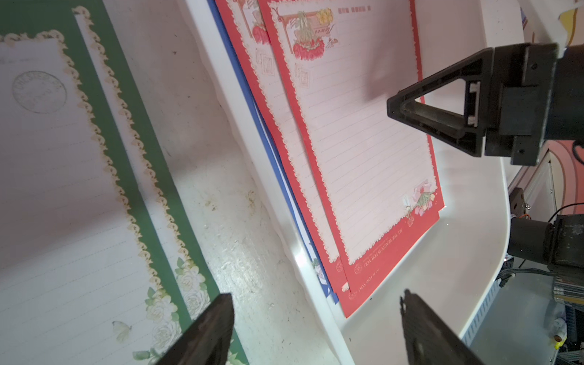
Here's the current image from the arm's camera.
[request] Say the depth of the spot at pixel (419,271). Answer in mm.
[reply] Approximately 272 mm.
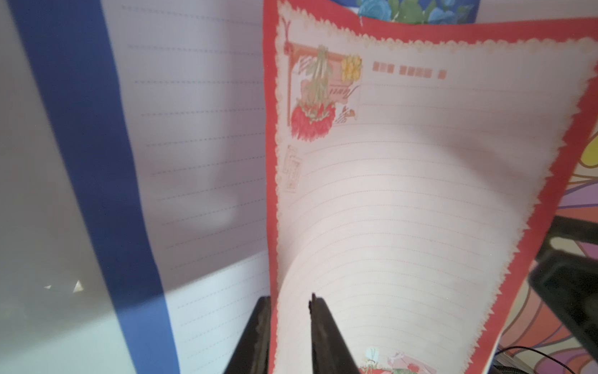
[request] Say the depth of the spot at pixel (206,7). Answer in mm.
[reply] Approximately 73 mm.
